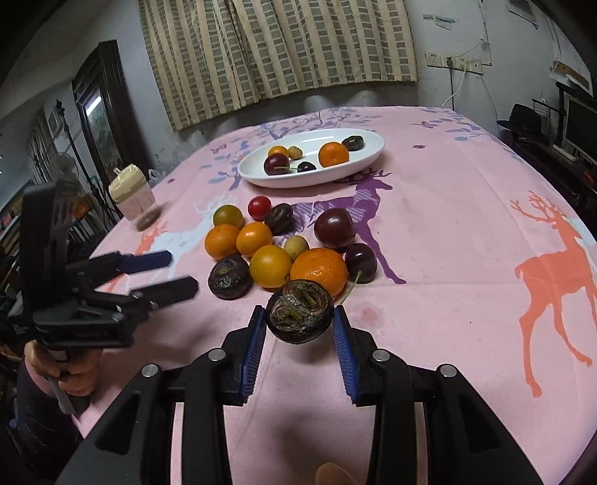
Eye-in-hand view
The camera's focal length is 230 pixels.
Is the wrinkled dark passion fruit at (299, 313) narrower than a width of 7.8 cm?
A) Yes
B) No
A

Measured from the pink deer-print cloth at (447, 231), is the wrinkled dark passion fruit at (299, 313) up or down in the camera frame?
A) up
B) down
B

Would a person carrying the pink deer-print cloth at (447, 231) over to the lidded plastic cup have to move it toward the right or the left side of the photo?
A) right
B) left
B

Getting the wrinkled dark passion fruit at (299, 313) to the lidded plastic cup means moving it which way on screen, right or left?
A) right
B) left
B

